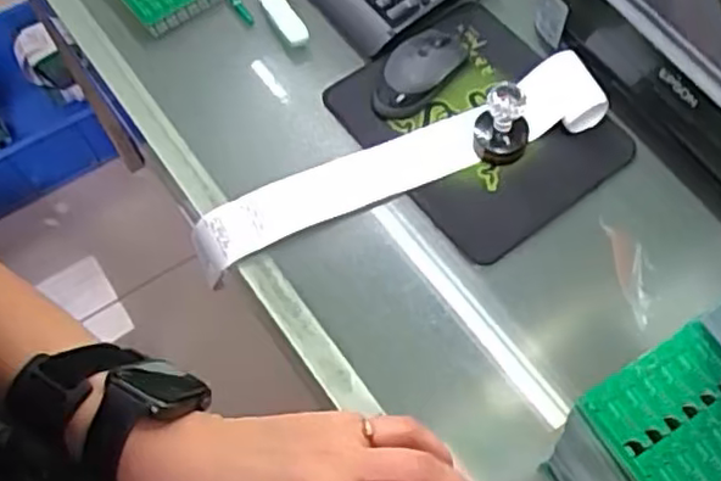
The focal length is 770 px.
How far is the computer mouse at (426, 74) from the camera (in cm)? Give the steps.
Edge pixels: (455, 34), (378, 115)
Real size ≈ 11.0 cm
Size in pixels = √((455 - 378)² + (115 - 34)²) = 112 px
Distance = focal length · real size / size in pixels = 770 · 11.0 / 112 = 75.6 cm
